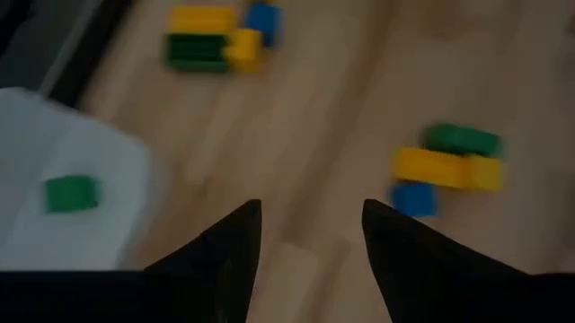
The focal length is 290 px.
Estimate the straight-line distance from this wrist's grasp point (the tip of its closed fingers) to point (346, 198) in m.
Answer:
0.19

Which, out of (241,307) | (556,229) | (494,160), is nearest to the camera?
(241,307)

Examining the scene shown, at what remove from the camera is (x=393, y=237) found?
0.08 metres

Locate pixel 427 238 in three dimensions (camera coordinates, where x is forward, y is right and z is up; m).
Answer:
(0.073, 0.035, -0.019)

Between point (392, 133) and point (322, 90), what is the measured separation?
0.09m

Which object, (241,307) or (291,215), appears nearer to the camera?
(241,307)

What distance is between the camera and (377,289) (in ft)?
0.94

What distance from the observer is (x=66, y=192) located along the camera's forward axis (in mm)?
254

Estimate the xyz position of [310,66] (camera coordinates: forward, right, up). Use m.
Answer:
(0.311, 0.022, 0.105)

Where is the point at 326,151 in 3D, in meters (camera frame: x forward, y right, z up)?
(0.301, 0.038, 0.014)

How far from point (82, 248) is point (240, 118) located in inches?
7.86

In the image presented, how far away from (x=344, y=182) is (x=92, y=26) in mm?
302

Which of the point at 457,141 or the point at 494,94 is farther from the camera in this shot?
the point at 494,94

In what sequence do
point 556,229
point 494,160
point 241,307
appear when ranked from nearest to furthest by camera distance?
point 241,307 < point 494,160 < point 556,229

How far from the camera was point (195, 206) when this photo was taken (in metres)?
0.29

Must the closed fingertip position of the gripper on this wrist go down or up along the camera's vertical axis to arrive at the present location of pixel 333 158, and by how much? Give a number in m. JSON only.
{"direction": "up", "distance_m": 0.025}

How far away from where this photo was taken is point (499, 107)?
1.017ft

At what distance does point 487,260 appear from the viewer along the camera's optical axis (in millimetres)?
62

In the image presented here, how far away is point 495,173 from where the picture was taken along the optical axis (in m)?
0.27

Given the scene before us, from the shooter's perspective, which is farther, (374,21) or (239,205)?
(374,21)

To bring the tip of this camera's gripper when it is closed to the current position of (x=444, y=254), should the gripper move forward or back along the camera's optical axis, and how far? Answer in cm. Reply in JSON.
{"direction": "back", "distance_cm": 4.5}

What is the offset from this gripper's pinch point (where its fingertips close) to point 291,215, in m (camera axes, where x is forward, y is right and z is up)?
(0.183, -0.008, -0.032)

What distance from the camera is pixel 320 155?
0.984 ft

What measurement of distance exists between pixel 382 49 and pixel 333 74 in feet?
0.20

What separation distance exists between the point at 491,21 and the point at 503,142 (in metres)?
0.14

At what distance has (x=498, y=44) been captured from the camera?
1.046 feet

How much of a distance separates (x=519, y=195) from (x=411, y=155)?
5.08 inches
